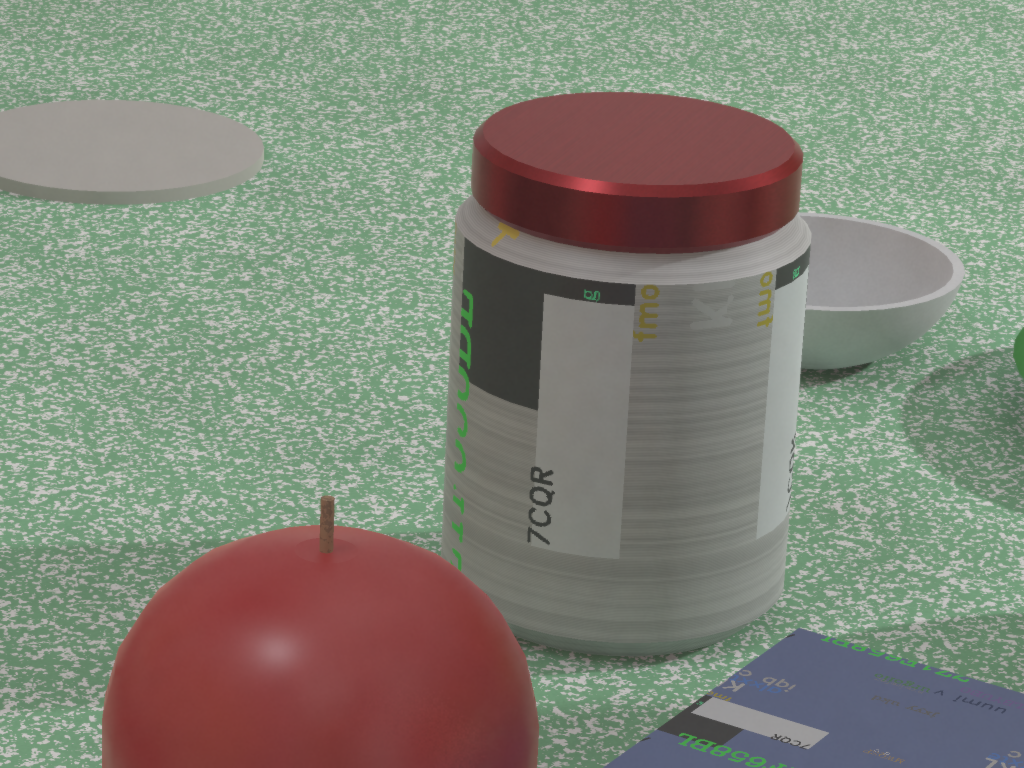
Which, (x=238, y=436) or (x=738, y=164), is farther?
(x=238, y=436)

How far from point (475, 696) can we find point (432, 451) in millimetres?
258

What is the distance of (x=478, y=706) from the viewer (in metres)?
0.644

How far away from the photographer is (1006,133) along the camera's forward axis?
1.173 m

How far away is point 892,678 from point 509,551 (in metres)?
0.109

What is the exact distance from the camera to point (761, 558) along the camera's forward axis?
0.796 m

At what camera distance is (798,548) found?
85.3cm

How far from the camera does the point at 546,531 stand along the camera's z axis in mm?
780

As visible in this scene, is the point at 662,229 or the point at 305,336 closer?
the point at 662,229

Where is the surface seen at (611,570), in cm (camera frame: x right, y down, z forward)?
(2.1, 4.0, 77.9)

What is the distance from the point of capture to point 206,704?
0.635 metres

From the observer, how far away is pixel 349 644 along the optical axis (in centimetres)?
63.6

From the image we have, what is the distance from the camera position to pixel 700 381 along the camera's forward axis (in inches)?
30.19

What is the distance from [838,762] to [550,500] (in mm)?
123

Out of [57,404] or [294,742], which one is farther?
[57,404]

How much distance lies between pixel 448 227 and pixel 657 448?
0.300 metres

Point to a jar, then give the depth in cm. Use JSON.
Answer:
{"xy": [625, 369], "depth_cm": 76.3}

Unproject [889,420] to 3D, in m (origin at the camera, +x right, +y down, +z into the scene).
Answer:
(0.096, 0.009, 0.932)
